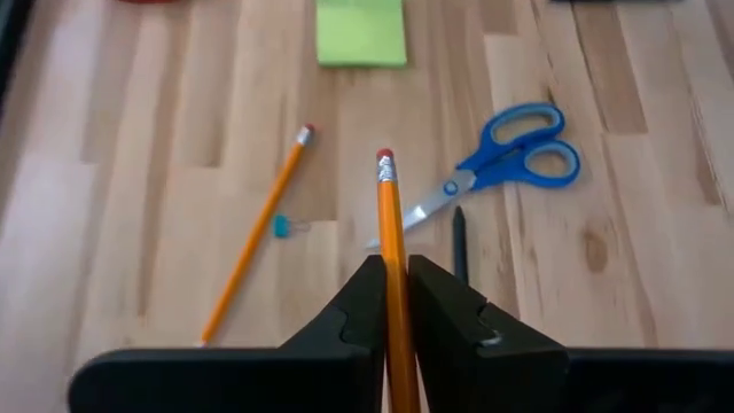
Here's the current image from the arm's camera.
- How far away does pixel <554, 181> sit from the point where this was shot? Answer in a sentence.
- The camera is separated from pixel <554, 181> by 288 millimeters.
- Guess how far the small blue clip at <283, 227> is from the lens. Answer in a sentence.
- The camera sees the small blue clip at <283, 227> at a depth of 279 millimeters.
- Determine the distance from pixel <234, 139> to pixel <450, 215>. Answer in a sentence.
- The distance from pixel <234, 139> to pixel <450, 215> is 183 millimeters.
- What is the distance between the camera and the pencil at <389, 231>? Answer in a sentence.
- The picture puts the pencil at <389, 231> at a depth of 115 millimeters.
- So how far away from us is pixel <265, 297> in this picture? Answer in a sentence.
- From the viewpoint of this photo, pixel <265, 297> is 266 millimeters away.
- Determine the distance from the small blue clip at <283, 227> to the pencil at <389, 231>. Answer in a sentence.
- The distance separating the small blue clip at <283, 227> and the pencil at <389, 231> is roughly 179 millimeters.
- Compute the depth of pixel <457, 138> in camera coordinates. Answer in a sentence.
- Pixel <457, 138> appears at a camera distance of 307 millimeters.
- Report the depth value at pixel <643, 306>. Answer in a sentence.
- Pixel <643, 306> appears at a camera distance of 273 millimeters.
